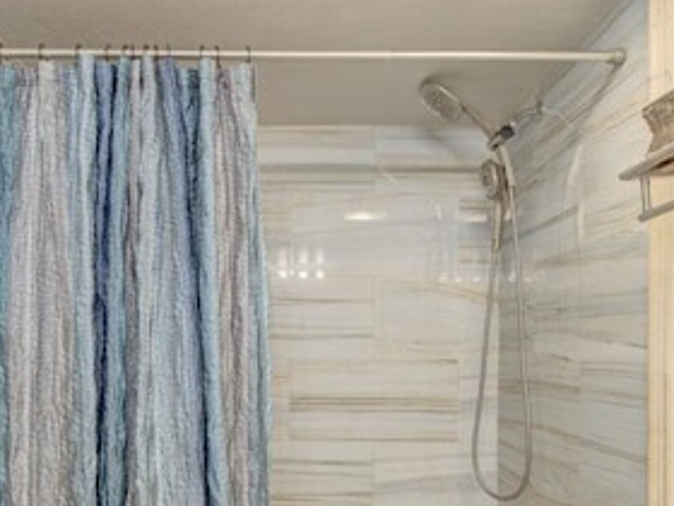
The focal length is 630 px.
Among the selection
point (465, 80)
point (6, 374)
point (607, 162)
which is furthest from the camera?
point (465, 80)

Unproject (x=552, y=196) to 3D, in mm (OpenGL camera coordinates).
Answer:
(615, 145, -1990)

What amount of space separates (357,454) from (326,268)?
0.70 m

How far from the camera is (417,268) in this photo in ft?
7.95

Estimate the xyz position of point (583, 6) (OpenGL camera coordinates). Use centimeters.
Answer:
(56, 56, -168)

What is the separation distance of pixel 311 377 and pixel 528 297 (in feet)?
2.61

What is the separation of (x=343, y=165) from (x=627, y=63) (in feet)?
3.51

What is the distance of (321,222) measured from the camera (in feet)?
7.94

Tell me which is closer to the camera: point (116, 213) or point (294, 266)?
point (116, 213)

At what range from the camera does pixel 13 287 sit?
129 cm

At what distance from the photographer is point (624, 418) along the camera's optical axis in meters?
1.47

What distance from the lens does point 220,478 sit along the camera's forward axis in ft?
4.12

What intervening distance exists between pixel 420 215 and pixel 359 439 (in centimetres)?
86

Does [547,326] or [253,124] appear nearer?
[253,124]

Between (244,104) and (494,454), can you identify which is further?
(494,454)

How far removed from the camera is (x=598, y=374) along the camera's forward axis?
161 centimetres

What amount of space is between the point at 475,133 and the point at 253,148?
1.27 m

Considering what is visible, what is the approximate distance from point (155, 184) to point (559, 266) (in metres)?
1.16

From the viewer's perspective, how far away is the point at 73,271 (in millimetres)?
1312

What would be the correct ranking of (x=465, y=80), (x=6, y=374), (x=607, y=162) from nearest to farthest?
(x=6, y=374), (x=607, y=162), (x=465, y=80)

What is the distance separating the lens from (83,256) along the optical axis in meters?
1.32

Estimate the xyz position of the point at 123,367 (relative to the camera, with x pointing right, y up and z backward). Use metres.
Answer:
(-0.46, -0.25, -1.30)

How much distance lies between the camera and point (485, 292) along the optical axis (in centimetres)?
243
